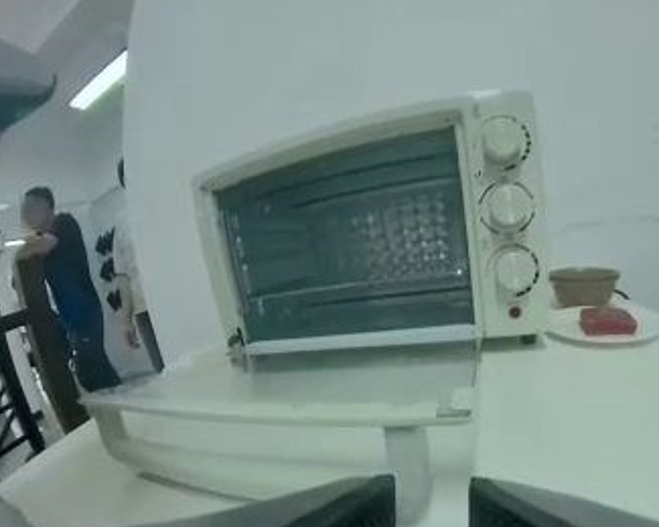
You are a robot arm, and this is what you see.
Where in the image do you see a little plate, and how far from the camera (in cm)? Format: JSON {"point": [570, 335], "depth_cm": 26.2}
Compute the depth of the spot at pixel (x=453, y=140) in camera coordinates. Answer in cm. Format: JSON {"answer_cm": 29.9}
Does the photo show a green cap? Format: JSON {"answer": false}
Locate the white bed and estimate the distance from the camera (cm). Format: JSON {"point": null, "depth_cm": null}
